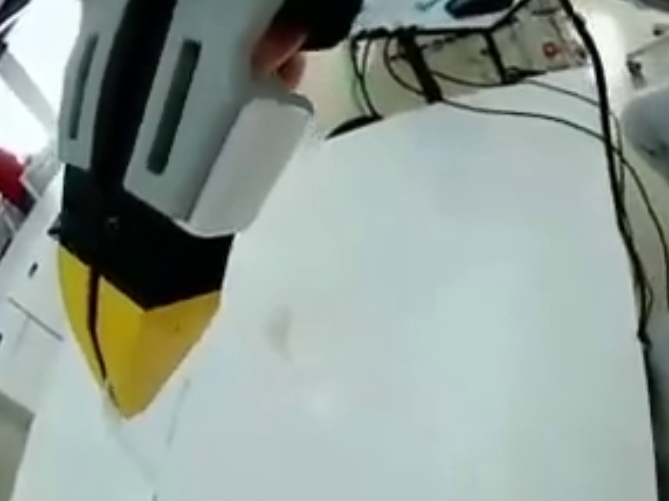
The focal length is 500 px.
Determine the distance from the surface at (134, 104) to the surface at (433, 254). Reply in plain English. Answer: They're about 18.6 inches apart.
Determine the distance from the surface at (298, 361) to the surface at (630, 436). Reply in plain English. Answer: They're about 14.5 inches apart.
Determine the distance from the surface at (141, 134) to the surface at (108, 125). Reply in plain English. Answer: They're about 0.7 inches apart.
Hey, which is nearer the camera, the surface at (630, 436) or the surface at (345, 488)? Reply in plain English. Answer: Pretty sure it's the surface at (630, 436).
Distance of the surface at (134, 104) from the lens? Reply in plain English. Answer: 4.3 inches.
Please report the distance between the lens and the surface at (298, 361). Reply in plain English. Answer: The camera is 22.1 inches from the surface at (298, 361).
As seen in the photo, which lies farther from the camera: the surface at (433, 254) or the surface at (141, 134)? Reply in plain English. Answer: The surface at (433, 254) lies farther out.
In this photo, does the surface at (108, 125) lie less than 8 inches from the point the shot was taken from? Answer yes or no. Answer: yes
